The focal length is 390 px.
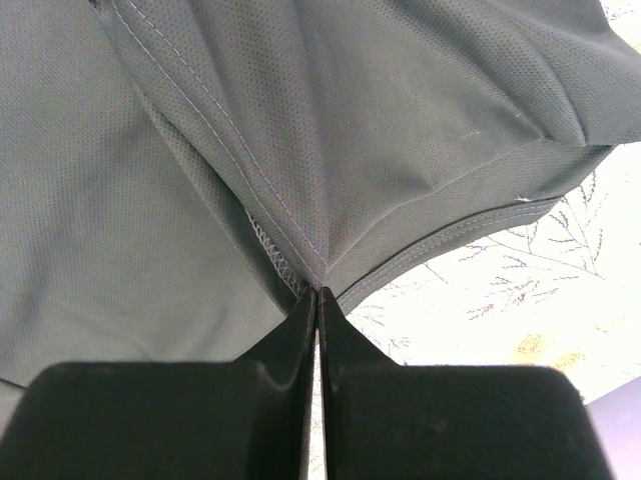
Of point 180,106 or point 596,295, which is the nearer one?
point 180,106

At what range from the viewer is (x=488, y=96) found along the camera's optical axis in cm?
15.4

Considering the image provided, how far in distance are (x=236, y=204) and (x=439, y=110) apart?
0.293 ft

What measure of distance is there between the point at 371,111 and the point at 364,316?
0.377 feet

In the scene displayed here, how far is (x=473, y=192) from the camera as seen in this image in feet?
0.586

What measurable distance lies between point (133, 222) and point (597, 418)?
0.385 metres

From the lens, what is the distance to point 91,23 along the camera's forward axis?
12.7 centimetres

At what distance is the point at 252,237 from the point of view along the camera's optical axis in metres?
0.158

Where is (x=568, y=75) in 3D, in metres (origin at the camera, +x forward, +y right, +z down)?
(0.140, 0.089, -0.061)

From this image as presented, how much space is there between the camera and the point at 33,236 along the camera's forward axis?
0.166 metres

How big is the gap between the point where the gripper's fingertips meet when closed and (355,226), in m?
0.042

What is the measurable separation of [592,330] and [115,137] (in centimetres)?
30.3

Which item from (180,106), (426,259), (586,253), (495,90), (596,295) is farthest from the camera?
(596,295)

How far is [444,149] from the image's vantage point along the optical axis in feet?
0.543

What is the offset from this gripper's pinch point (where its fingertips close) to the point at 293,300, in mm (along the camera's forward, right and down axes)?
(17, -10, 4)

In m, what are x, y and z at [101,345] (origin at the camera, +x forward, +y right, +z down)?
(0.206, -0.116, 0.053)

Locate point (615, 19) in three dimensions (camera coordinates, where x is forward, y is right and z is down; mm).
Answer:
(152, 115, -88)

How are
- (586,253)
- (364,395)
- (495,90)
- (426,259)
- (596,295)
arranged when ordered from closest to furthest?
(364,395) < (495,90) < (426,259) < (586,253) < (596,295)

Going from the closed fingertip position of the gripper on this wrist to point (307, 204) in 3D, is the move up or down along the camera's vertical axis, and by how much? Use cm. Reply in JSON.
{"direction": "up", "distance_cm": 3.5}

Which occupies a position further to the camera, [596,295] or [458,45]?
[596,295]

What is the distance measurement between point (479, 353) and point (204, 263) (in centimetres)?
18.6

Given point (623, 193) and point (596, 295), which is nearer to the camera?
point (623, 193)

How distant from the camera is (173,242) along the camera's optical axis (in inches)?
7.01

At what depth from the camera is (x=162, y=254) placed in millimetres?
180

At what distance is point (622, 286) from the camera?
0.242m

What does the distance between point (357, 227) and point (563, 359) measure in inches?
8.12

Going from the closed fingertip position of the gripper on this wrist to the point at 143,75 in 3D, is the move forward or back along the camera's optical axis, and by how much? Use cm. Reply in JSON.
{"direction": "back", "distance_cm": 2.4}
